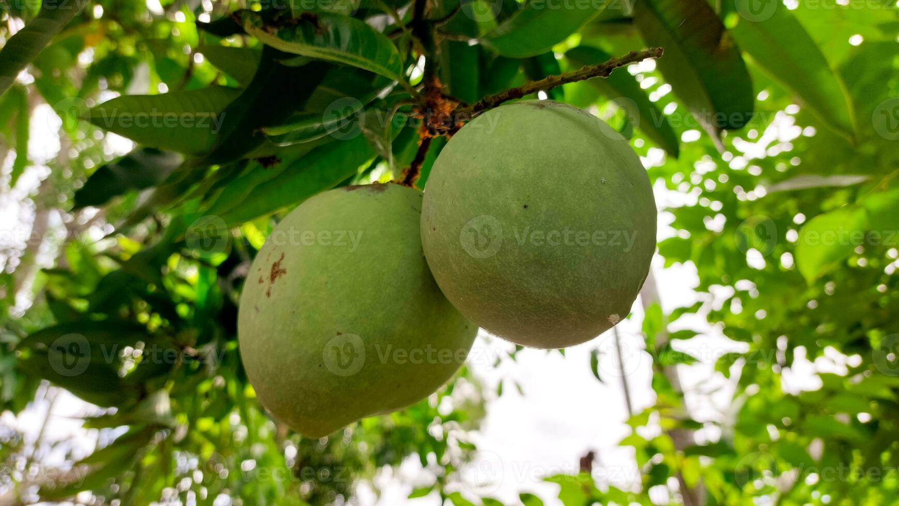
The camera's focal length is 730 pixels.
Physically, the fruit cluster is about 17 cm in length.
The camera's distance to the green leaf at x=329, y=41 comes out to 29 cm.
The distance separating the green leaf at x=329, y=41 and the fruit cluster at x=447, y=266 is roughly 10 cm.
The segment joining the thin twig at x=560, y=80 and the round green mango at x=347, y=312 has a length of 12 cm.
